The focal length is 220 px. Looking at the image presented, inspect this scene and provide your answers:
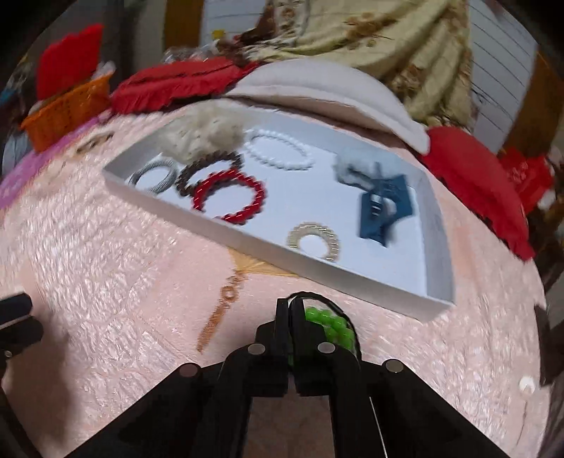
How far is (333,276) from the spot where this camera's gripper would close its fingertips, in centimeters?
3.7

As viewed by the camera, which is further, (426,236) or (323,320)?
(426,236)

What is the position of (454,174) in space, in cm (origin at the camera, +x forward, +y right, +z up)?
(29.6, 32.0, 14.3)

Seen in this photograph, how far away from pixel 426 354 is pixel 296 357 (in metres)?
0.120

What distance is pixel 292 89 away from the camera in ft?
1.036

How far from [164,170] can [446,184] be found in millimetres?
436

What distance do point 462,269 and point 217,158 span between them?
30.1 cm

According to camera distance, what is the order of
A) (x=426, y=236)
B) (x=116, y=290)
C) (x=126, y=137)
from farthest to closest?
(x=126, y=137)
(x=426, y=236)
(x=116, y=290)

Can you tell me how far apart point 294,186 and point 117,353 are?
0.207 m

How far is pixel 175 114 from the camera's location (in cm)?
28.0

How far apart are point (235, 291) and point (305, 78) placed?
0.392 meters

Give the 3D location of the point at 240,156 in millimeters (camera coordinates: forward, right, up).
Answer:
(221, -47, 104)

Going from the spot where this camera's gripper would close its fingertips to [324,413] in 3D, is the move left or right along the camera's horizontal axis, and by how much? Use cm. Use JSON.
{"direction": "right", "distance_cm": 2.2}

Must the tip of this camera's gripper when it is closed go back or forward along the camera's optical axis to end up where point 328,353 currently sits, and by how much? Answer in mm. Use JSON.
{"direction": "back", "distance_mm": 55}

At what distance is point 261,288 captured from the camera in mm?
143

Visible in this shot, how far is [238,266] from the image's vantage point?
0.492 ft

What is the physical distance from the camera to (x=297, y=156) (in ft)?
0.811

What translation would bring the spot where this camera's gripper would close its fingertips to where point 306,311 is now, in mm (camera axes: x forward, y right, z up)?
(2, 13, -2)

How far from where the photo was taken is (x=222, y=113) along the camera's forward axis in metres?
0.242

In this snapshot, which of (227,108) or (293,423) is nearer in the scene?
(293,423)

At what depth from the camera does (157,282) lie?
5.19 inches

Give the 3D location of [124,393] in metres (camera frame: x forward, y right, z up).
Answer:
(0.083, -0.096, -0.087)

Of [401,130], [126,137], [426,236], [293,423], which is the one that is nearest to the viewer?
[293,423]

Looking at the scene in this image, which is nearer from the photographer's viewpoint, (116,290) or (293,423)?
(293,423)

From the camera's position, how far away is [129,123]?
0.938 feet

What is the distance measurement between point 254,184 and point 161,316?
136 millimetres

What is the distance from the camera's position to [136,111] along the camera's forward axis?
0.296 m
